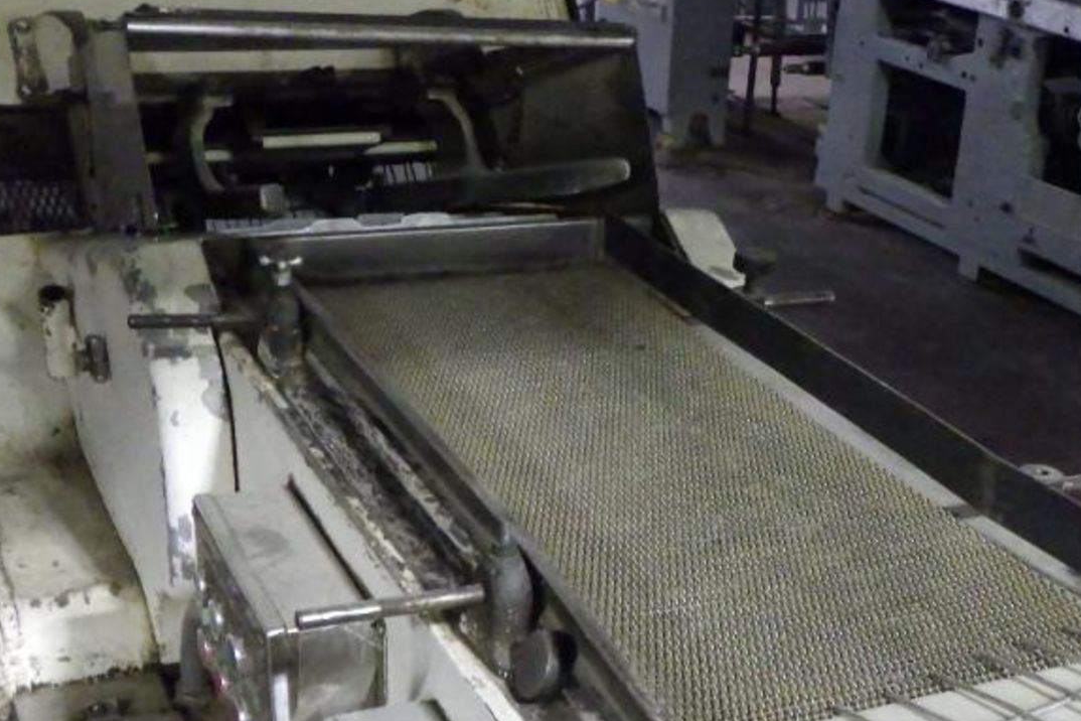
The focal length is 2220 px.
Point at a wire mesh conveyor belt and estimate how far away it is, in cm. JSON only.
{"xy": [702, 502], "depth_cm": 231.2}
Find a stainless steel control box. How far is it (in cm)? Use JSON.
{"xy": [267, 638], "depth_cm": 199.7}
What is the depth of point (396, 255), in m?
2.798
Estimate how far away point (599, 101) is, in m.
3.139
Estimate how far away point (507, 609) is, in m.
1.990
